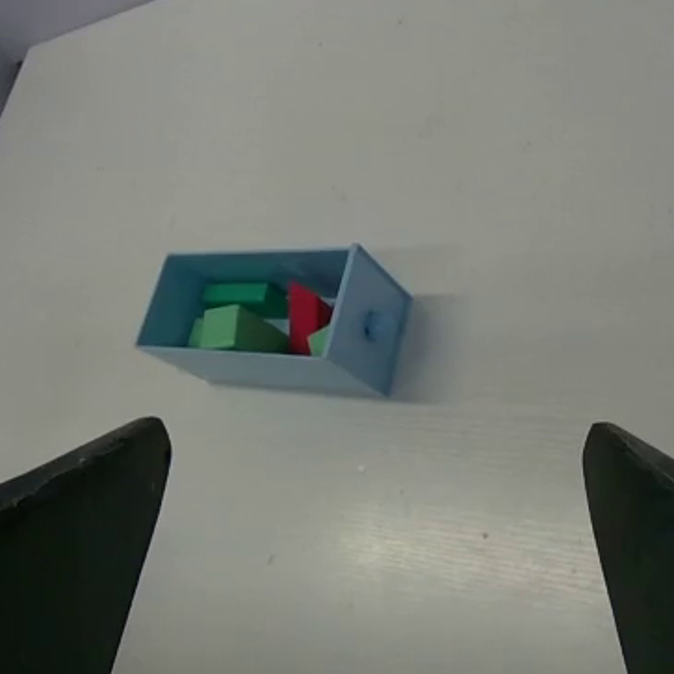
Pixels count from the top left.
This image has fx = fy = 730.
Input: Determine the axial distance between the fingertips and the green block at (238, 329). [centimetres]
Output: Approximately 22.8 centimetres
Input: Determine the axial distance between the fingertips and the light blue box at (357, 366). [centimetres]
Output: Approximately 18.8 centimetres
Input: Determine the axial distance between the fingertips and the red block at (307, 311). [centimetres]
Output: Approximately 24.3 centimetres
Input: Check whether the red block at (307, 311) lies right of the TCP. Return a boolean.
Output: False
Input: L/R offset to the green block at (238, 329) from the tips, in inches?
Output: 3.9 inches left
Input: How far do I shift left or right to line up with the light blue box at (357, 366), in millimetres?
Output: 21 millimetres left
